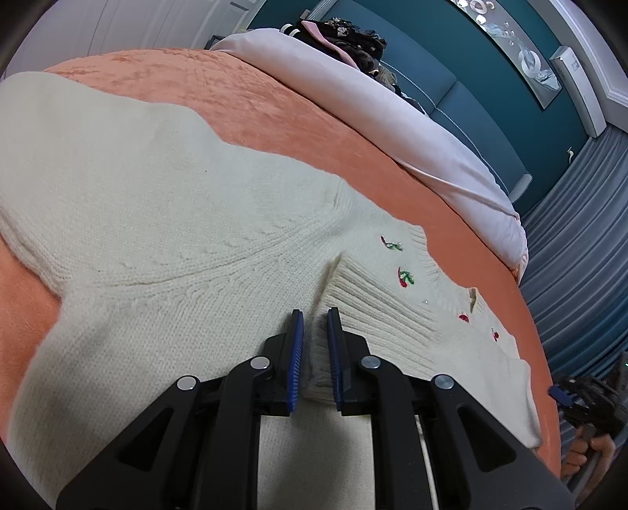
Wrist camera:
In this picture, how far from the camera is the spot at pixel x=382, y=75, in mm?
Roughly 691 mm.
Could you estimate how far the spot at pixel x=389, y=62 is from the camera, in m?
Close to 1.031 m.
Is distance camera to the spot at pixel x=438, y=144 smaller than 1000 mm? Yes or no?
yes
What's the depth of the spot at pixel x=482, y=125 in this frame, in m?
The spot at pixel x=482, y=125 sits about 1.163 m away.
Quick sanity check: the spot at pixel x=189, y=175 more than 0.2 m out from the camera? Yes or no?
no
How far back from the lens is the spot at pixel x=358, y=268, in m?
It's about 0.150 m away.
